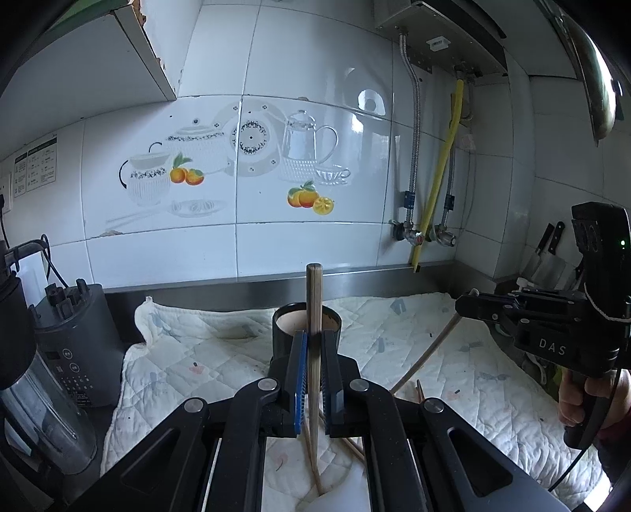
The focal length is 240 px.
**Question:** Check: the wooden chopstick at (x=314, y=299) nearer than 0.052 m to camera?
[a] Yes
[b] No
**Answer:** b

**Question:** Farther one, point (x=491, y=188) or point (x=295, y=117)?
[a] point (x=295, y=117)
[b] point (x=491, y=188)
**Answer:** b

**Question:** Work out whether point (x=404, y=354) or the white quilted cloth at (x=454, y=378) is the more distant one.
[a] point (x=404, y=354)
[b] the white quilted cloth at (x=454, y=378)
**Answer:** a

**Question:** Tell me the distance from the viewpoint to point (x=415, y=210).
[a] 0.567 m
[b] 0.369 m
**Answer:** a

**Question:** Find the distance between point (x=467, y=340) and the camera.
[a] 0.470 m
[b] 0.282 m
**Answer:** a

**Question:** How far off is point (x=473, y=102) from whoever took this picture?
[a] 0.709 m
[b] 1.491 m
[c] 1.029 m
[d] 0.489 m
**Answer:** d

